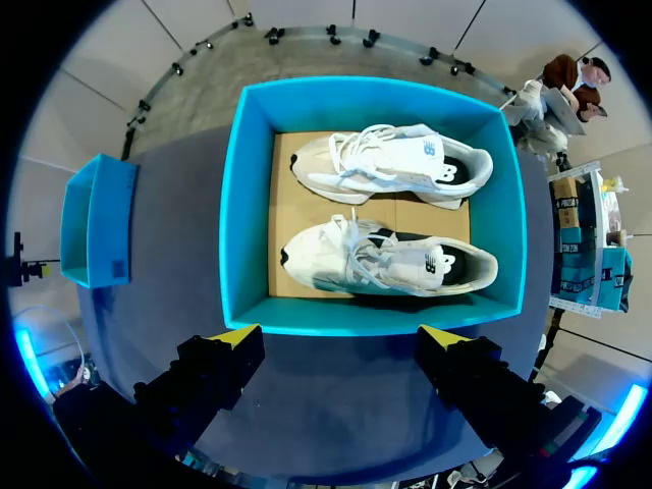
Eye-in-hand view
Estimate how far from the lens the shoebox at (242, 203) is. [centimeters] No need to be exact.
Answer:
It's roughly 24 centimeters from the lens.
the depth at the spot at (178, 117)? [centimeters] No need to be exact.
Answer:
Depth: 107 centimeters.
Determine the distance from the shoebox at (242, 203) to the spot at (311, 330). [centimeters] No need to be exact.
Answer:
The distance is about 17 centimeters.
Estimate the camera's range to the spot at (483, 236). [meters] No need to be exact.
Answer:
The camera is 0.30 meters from the spot at (483, 236).
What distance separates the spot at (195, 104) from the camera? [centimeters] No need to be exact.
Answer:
Around 107 centimeters.
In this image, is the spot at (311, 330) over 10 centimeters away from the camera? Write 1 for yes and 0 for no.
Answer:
1
